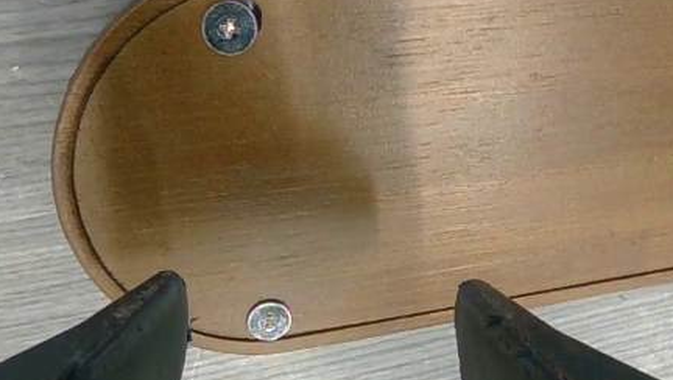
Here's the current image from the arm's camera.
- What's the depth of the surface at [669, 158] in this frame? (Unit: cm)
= 18.6
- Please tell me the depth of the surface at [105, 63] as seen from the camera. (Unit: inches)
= 5.5
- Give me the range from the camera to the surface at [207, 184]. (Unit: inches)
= 6.2
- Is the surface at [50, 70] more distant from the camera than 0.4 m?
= nope
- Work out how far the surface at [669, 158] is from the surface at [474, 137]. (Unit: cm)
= 6.0
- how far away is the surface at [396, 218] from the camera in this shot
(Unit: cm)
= 17.3
